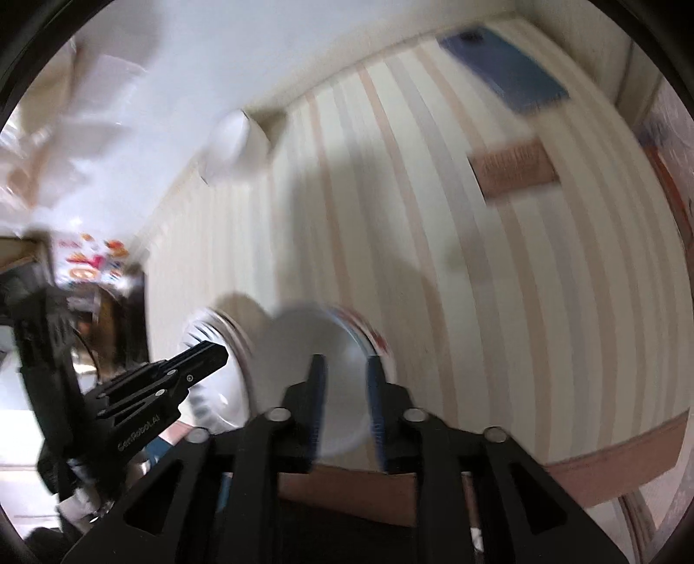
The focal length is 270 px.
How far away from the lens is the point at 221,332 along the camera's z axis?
0.958ft

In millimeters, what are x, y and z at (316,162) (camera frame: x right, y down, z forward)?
(-32, -151, 279)

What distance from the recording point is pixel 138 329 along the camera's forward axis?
60.5 cm

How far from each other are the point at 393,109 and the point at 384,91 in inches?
1.39

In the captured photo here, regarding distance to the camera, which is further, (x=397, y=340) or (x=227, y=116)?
(x=227, y=116)

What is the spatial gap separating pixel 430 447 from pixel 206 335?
337 millimetres

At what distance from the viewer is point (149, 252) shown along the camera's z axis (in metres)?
0.599

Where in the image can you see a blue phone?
(503, 70)

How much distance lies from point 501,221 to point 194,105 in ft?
1.334

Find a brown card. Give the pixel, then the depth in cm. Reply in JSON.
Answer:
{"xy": [512, 169], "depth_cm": 17.0}

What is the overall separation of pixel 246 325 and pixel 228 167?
20.4 centimetres

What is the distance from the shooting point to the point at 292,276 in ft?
0.947

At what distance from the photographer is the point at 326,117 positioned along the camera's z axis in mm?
275

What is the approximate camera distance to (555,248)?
0.504 ft

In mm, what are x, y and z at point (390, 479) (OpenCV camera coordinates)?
(45, 182, 216)

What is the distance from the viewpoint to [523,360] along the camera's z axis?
6.50 inches

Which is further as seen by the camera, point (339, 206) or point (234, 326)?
point (234, 326)

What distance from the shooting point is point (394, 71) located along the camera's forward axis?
8.90 inches

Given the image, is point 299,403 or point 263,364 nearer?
point 299,403
